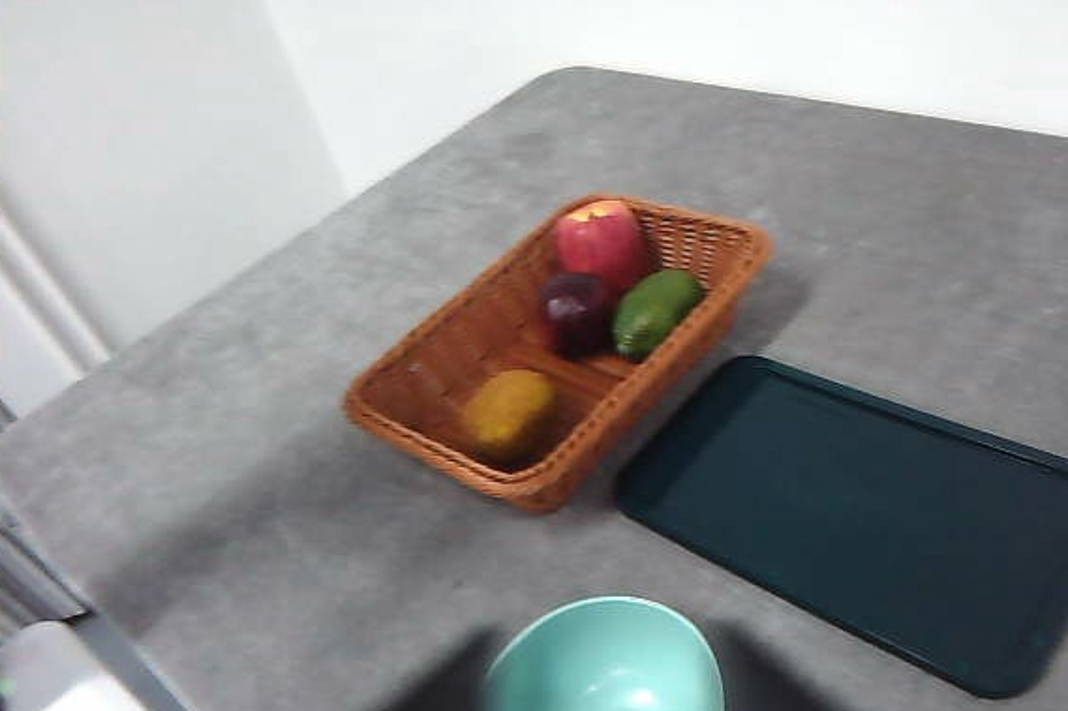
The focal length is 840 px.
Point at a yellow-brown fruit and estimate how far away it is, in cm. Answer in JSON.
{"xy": [507, 415], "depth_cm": 54.5}
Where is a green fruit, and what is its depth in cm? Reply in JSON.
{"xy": [657, 312], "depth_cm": 58.2}
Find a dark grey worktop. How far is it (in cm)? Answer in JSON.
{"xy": [963, 246], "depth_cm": 65.6}
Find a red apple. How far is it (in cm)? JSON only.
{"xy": [601, 237], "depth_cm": 63.2}
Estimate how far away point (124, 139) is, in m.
1.245
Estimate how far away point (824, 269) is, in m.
0.671
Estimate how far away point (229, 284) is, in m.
0.833
